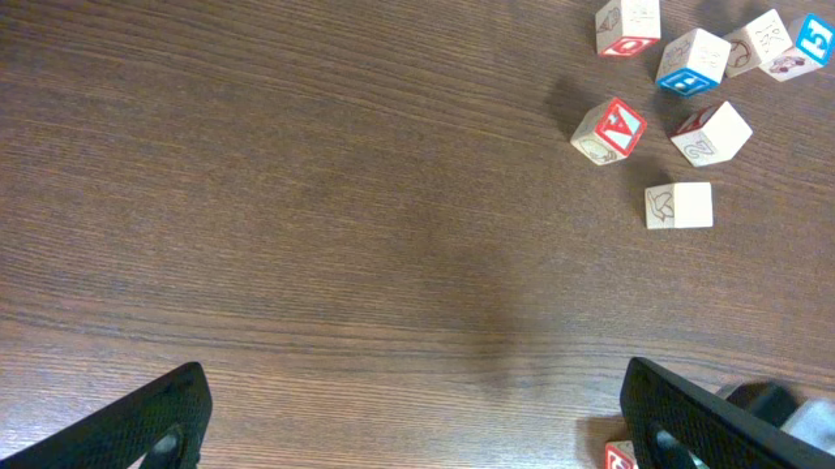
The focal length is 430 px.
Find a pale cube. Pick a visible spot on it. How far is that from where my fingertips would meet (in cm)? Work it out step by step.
Where the fingertips would meet: pixel (414, 384), depth: about 9.5 cm
Pale cube: pixel (680, 202), depth: about 28.5 cm
Forward = object depth - fingertip depth = 28.5 - 9.5 = 19.0 cm
Right of the fingertips: about 17.8 cm
Down from the fingertips: about -5.6 cm
Straight-line distance = sqrt(forward^2 + right^2 + down^2) = sqrt(19.0^2 + 17.8^2 + (-5.6)^2) = 26.6 cm
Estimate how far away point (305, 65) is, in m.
0.273
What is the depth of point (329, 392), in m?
0.269
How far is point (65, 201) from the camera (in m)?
0.245
